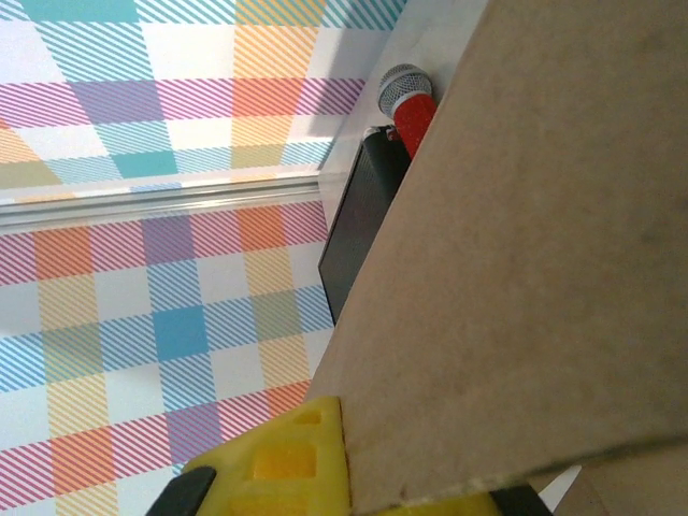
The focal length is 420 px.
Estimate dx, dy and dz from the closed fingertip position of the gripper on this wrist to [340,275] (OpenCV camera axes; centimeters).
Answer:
(0.0, -1.5, 44.5)

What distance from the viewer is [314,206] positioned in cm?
87.2

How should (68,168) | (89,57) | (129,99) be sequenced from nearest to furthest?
(89,57), (129,99), (68,168)

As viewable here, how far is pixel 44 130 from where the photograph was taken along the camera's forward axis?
1.721 ft

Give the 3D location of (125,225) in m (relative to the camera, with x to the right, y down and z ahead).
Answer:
(-0.391, -0.063, 0.768)

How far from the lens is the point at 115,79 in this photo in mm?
460

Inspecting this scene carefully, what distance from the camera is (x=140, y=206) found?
2.496ft

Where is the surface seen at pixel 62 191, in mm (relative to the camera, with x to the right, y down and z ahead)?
(-459, -112, 696)

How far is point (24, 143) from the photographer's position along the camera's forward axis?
1.777 ft

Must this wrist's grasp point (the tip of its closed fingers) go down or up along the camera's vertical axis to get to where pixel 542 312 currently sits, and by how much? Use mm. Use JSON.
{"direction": "up", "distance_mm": 29}

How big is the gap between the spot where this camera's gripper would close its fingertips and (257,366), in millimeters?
723

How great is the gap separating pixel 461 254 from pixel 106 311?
31.49 inches

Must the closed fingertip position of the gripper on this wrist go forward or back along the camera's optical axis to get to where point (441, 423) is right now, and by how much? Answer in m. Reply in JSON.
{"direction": "back", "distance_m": 0.040}

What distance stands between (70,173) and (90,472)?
47.9 centimetres

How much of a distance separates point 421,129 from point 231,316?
0.550m

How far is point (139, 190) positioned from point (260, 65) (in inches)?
15.67

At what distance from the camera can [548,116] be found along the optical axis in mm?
52

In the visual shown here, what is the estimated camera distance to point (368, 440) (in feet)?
0.230

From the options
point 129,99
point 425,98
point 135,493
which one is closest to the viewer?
point 425,98

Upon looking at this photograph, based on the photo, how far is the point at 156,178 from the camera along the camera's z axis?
28.45 inches

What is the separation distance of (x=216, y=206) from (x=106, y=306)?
264 mm

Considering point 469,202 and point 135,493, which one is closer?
point 469,202

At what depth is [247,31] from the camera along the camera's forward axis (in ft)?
1.404

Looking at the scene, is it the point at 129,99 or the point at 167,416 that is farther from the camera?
the point at 167,416

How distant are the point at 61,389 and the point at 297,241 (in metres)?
0.478

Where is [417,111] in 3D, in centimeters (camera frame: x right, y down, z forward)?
(6.8, -12.8, 36.3)

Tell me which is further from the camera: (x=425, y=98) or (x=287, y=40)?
(x=287, y=40)
